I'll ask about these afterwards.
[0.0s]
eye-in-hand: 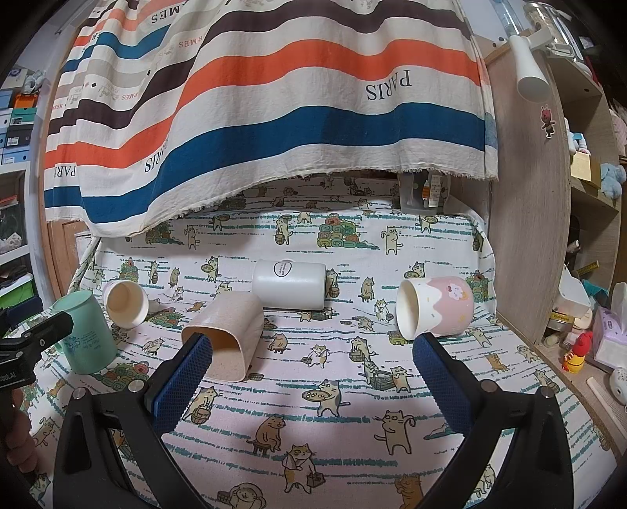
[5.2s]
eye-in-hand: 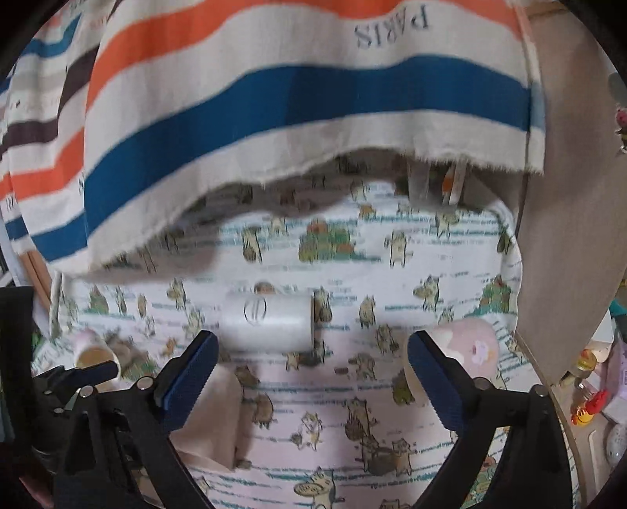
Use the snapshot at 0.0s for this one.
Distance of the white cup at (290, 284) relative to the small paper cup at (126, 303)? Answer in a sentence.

Going straight from the small paper cup at (126, 303) to the white cup at (290, 284) covers 28.8 centimeters.

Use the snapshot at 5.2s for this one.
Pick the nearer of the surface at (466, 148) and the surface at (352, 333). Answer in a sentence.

The nearer to the camera, of the surface at (466, 148) and the surface at (352, 333), is the surface at (466, 148).

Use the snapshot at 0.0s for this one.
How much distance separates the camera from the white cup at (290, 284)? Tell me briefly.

The depth of the white cup at (290, 284) is 35.6 centimeters.

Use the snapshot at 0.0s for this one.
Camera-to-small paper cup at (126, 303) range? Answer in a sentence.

From the lens, the small paper cup at (126, 303) is about 31.3 centimeters away.

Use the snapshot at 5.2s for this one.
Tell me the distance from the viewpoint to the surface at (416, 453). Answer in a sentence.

The surface at (416, 453) appears at a camera distance of 16.7 centimeters.

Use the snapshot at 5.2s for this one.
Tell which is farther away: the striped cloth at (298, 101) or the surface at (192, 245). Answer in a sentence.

As for the striped cloth at (298, 101) and the surface at (192, 245), the farther away is the surface at (192, 245).

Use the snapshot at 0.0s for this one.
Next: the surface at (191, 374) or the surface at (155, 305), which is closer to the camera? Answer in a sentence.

The surface at (191, 374) and the surface at (155, 305) differ in depth, and the closer of them is the surface at (191, 374).

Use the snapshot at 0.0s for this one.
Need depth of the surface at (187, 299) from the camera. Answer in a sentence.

The surface at (187, 299) lies at roughly 41.6 centimeters from the camera.

